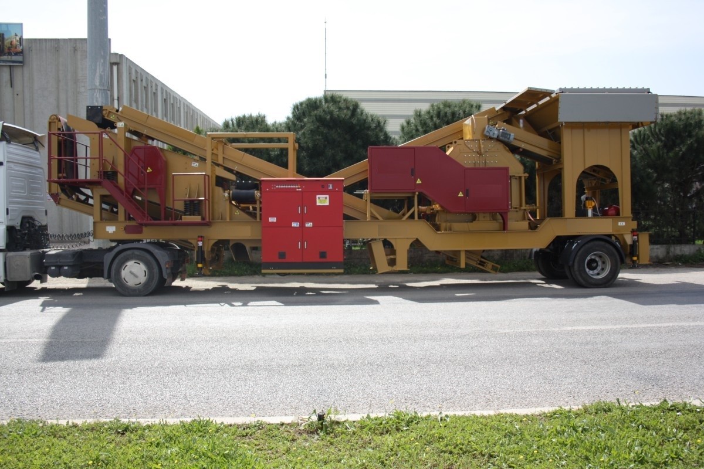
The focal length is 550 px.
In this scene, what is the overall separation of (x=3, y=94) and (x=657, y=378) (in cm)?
2737

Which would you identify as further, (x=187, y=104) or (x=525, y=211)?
(x=187, y=104)

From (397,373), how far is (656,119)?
10112mm

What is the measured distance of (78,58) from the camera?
24125 mm

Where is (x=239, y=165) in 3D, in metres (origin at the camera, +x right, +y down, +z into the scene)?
(-2.57, -1.59, 12.63)

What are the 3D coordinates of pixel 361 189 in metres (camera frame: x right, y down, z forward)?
(0.34, -1.57, 19.31)

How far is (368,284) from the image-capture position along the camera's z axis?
13.6 metres

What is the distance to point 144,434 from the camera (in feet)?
12.9

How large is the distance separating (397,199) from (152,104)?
66.7 feet

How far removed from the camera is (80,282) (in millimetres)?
14016

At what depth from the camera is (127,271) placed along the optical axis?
11.4 meters

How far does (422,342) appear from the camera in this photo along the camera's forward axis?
7.13 metres

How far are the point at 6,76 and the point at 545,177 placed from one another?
23192 millimetres

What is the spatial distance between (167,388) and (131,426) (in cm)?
117

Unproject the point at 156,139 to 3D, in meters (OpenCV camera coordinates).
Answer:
(-4.43, -2.16, 12.49)

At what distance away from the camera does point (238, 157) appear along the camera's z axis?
12602mm

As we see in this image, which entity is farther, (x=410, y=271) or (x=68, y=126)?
(x=410, y=271)

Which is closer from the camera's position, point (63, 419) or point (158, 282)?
point (63, 419)

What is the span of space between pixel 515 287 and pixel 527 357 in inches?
256

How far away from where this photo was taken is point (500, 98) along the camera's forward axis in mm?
44438

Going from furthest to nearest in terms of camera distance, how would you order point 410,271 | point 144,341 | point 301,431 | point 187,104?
point 187,104
point 410,271
point 144,341
point 301,431

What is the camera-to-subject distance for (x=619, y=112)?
1244cm

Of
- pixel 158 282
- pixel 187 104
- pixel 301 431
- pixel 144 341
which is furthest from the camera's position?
pixel 187 104
